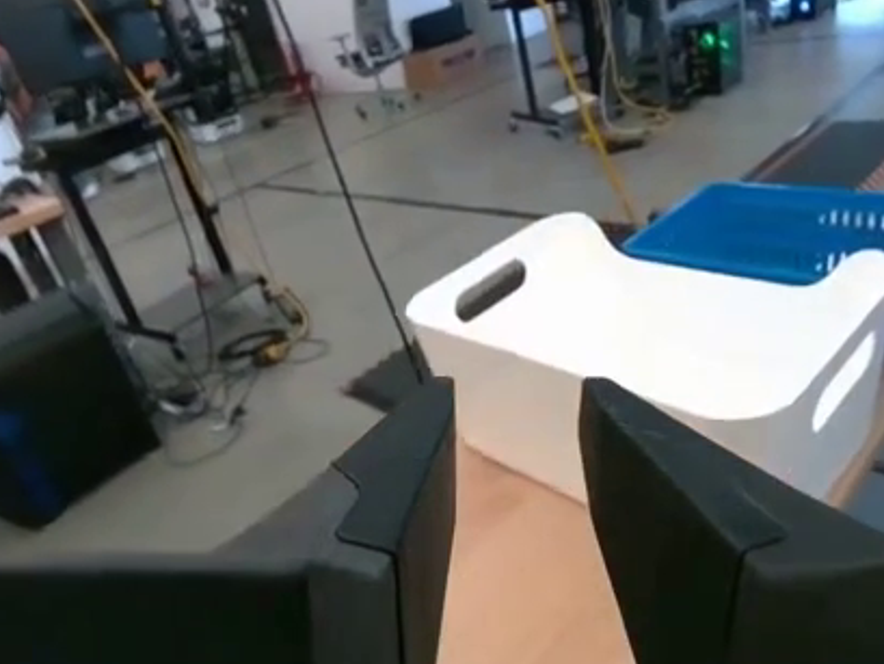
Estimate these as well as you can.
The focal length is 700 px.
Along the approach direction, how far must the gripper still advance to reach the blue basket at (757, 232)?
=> around 35.7 cm
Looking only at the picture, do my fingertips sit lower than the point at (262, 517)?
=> no
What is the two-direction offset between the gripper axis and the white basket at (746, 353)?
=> 14.3 cm to the right / 9.8 cm down
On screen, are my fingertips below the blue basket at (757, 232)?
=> yes
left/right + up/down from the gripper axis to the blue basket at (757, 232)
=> 19.2 cm to the right / 6.3 cm down
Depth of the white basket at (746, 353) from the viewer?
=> around 36.7 cm
